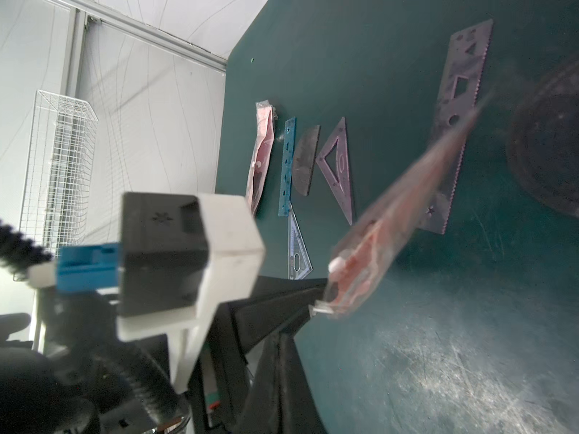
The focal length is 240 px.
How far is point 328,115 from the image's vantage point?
344 millimetres

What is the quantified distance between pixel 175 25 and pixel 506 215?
818 mm

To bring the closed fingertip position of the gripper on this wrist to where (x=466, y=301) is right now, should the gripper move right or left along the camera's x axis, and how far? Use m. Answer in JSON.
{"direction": "right", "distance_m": 0.140}

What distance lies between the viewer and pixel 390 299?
0.806 feet

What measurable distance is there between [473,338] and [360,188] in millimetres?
160

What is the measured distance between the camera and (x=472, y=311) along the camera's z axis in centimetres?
19.2

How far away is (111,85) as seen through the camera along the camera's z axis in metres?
0.620

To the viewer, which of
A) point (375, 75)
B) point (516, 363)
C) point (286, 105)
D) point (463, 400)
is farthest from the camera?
point (286, 105)

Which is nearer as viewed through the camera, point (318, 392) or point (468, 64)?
point (468, 64)

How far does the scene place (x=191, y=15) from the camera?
610 mm

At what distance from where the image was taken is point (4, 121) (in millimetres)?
490

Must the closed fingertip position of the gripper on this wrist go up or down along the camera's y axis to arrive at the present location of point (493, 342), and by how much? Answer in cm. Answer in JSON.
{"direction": "down", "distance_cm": 3.2}

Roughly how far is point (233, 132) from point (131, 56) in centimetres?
34.9

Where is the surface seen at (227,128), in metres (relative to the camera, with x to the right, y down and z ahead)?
(-0.184, -0.245, 0.706)

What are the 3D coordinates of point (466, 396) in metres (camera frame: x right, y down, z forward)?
(0.129, 0.123, 0.190)

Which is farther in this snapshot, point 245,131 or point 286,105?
point 245,131

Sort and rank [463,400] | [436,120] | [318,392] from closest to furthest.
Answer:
1. [463,400]
2. [436,120]
3. [318,392]

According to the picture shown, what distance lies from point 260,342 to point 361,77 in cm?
30.1

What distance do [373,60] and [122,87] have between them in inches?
26.65

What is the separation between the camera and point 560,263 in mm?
160

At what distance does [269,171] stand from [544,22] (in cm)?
36.3

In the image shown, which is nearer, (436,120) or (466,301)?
(466,301)

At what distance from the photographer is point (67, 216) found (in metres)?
0.568

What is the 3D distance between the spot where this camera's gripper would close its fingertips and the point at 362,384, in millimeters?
216

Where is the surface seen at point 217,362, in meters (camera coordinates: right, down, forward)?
(-0.036, 0.067, 0.120)

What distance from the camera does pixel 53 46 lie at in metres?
0.529

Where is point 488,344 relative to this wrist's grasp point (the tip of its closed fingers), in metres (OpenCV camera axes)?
(0.145, 0.034, 0.088)
